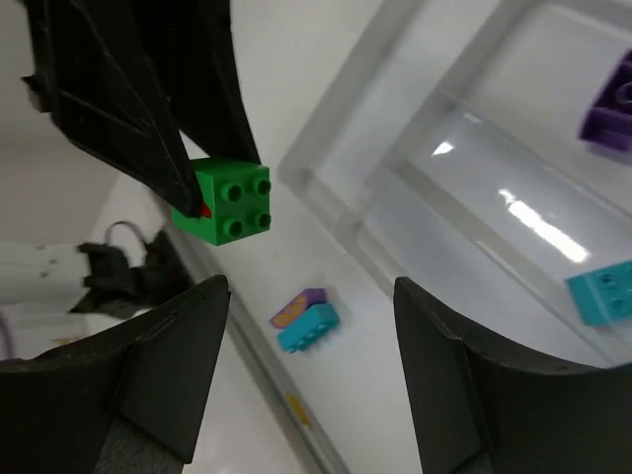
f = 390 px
(1) Which is at less depth: the cyan lego at (602,292) or the green lego at (225,202)?
Solution: The green lego
(2) how far the cyan lego at (602,292) from the translucent white tray at (355,110)
Roughly is fine.
Solution: ~0.28 m
(3) Please report the distance between the lens and the purple lego at (612,104). Roughly is fine.
Solution: ~0.24 m
(4) Is the point at (190,454) nearer to the camera than the translucent white tray at (355,110), or the other way round?
Solution: The point at (190,454)
(5) Quick one: depth of the point at (50,259)? Roughly is fine.
Solution: ~0.42 m
